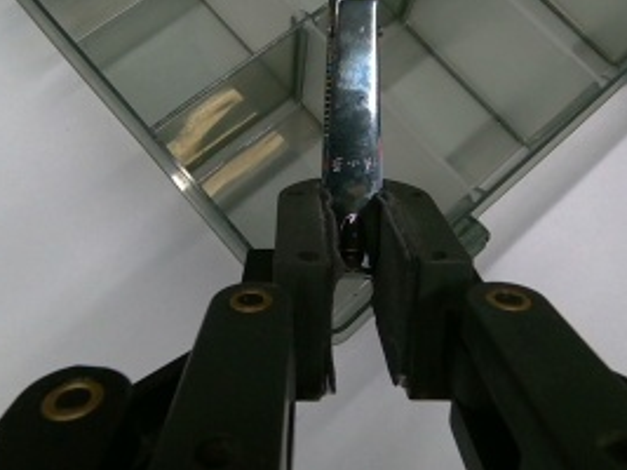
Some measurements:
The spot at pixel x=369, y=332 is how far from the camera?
I'd estimate 15.2 centimeters.

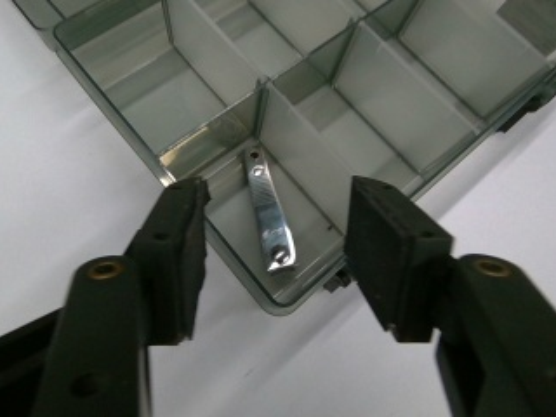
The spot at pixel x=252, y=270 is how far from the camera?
I'd estimate 15.5 centimeters.

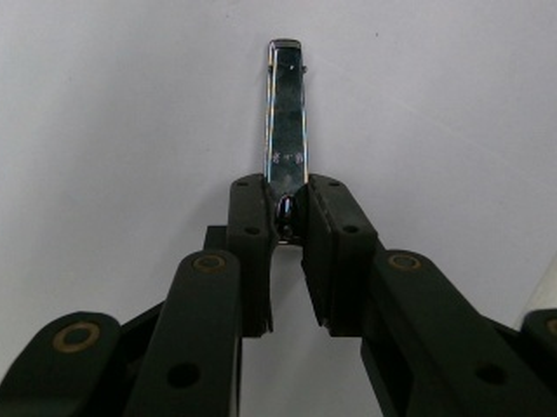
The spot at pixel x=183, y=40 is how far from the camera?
I'd estimate 10.3 centimeters.

